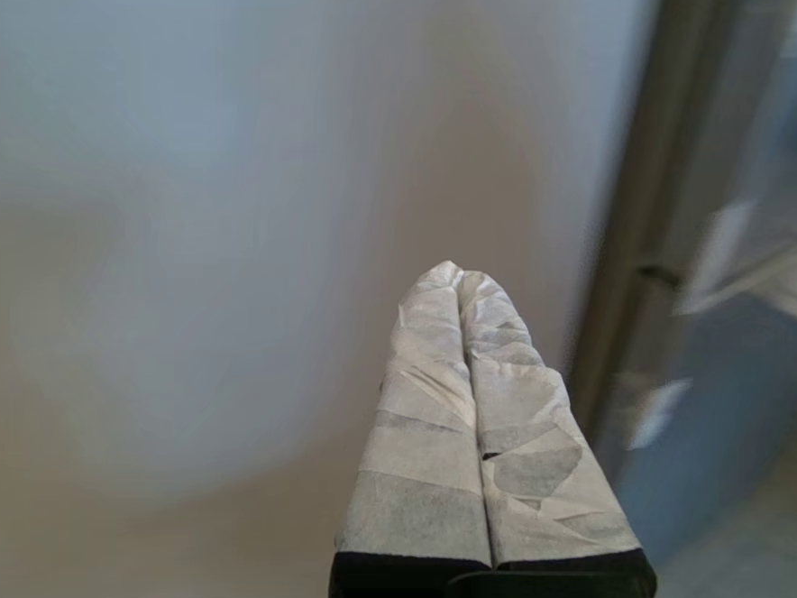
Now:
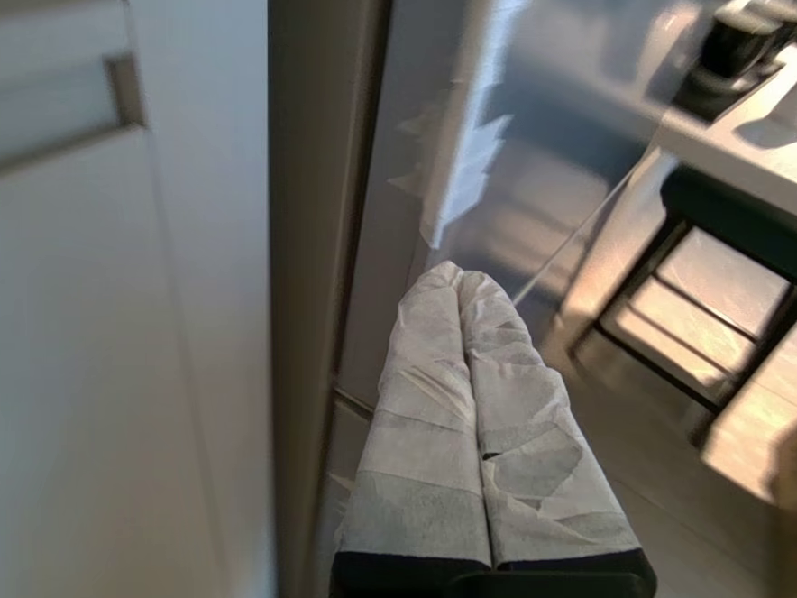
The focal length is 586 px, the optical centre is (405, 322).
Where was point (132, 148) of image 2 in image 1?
out of view
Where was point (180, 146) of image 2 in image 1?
out of view
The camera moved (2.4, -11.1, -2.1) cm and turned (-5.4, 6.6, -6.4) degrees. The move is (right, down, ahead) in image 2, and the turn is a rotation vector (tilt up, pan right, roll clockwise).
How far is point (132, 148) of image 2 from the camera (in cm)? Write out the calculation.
Match in image 1: out of view, so can't triangulate
Estimated depth ≈ 23.5 cm
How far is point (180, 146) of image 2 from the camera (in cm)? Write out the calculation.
Match in image 1: out of view, so can't triangulate
Estimated depth ≈ 25.3 cm
